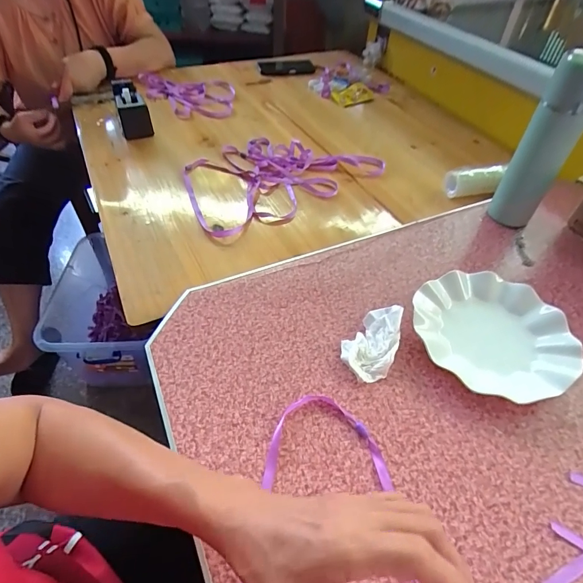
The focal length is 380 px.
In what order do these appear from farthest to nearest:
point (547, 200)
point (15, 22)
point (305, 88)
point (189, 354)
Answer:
point (15, 22)
point (305, 88)
point (547, 200)
point (189, 354)

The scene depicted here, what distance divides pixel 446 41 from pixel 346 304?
1.065 m

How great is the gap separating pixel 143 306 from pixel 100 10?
3.582ft

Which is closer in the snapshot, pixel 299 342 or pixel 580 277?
pixel 299 342

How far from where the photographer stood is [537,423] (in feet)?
1.326

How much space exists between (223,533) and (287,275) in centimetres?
33.7

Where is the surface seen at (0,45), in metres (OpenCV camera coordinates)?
(-0.818, -0.692, 1.085)

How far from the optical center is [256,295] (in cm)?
51.2

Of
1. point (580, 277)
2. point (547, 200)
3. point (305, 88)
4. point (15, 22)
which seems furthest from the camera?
point (15, 22)

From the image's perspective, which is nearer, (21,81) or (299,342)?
(299,342)

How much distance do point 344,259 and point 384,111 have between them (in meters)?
0.589

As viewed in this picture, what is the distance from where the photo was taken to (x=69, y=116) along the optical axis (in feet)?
3.141

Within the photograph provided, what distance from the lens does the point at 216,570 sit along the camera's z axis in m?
0.311

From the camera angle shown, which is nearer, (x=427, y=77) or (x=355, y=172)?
(x=355, y=172)

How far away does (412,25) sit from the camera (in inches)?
39.67

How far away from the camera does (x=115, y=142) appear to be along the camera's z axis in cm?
87.2

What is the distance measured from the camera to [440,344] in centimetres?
45.2

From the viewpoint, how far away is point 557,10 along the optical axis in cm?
150.1

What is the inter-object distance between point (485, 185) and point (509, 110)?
1.830ft

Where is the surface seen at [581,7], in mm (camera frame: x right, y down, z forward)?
(1071, -1048, 1419)

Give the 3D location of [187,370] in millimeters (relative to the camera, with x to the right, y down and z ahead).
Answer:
(-118, 90, 435)

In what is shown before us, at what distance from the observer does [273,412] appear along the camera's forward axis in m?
0.404

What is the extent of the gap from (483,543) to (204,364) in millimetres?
317
